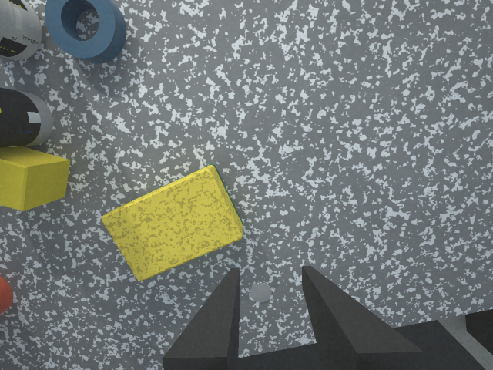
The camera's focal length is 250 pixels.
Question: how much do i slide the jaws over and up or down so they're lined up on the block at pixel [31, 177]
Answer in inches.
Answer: 7.6 to the left, then 1.9 up

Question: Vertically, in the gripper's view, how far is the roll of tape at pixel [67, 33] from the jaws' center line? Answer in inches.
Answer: 6.5 up

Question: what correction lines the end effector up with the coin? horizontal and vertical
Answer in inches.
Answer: 0.0 to the left, then 3.4 down

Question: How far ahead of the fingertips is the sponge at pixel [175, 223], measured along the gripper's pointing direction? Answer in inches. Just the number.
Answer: 3.0

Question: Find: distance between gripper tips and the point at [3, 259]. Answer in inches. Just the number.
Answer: 12.1

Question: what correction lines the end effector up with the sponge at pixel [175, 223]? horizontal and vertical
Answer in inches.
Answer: 3.1 to the left, then 0.2 up

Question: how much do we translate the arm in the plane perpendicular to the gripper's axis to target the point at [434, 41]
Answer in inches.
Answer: 5.9 to the right, then 6.5 up

